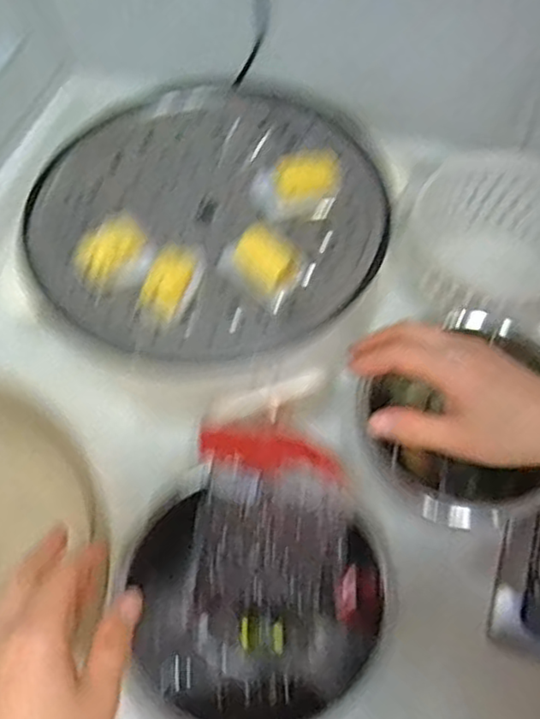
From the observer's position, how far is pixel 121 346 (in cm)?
58.4

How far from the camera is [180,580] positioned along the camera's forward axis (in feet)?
1.936

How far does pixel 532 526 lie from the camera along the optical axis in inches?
23.59

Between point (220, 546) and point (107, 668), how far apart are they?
0.250m

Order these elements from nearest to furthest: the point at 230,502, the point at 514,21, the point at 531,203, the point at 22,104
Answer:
the point at 230,502 < the point at 514,21 < the point at 531,203 < the point at 22,104

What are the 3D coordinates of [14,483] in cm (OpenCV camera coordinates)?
(-23.9, 11.7, 63.8)

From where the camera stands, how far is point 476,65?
0.686 metres

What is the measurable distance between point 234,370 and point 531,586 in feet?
1.076

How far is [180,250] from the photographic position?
1.998 ft

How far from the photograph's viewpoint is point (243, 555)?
56.3 centimetres

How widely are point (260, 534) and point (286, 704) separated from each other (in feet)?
0.447

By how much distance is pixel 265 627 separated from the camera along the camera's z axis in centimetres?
55.3

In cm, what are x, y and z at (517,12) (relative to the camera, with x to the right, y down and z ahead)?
(22.8, -32.0, 61.1)

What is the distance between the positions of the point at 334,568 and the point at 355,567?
0.021 m

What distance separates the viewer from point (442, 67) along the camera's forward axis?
28.16 inches

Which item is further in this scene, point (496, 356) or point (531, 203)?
point (531, 203)

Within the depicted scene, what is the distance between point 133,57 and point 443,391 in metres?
0.639

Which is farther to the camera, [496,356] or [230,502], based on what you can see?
[230,502]

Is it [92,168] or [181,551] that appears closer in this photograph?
[181,551]

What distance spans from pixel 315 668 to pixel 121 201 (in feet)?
1.505

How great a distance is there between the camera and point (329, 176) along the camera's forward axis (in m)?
0.630

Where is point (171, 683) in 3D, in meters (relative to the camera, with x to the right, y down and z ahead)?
(-0.078, 0.257, 0.534)

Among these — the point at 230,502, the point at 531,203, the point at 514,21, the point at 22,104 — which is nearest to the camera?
the point at 230,502
